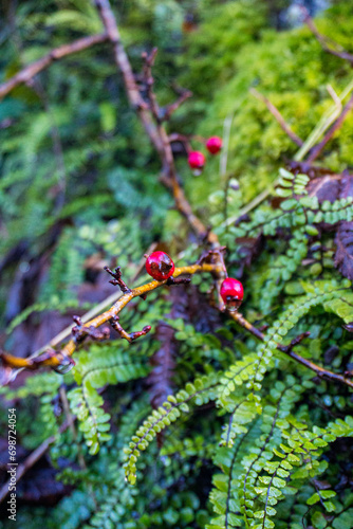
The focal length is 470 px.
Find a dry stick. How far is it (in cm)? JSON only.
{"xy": [277, 116], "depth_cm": 24.2}
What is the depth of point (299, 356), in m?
0.167
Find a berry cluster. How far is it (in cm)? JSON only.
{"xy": [201, 158], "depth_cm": 23.2}
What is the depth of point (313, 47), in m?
0.261
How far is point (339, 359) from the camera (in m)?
0.168
